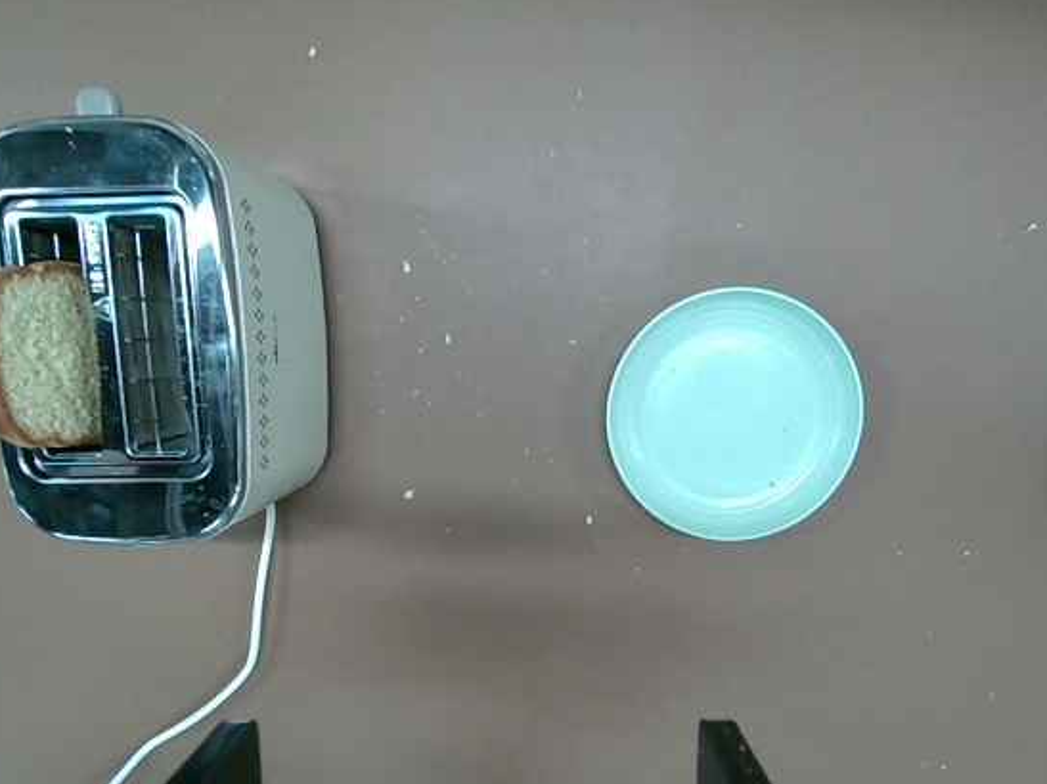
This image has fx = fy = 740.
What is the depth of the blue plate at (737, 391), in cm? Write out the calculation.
Physical span: about 19.7 cm
Edge pixels: (607, 413), (862, 413)
Span in the image = 862 - 607 = 255 px
Depth = focal length * physical span / span in the image = 740 * 19.7 / 255 = 57.2 cm
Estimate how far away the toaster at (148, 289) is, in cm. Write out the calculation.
Physical span: about 24.1 cm
Edge pixels: (134, 117), (170, 540)
Span in the image = sqrt((170 - 134)^2 + (540 - 117)^2) = 425 px
Depth = focal length * physical span / span in the image = 740 * 24.1 / 425 = 42.0 cm
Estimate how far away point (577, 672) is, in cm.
63.5
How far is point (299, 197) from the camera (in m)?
0.547
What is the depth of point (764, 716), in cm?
63.3
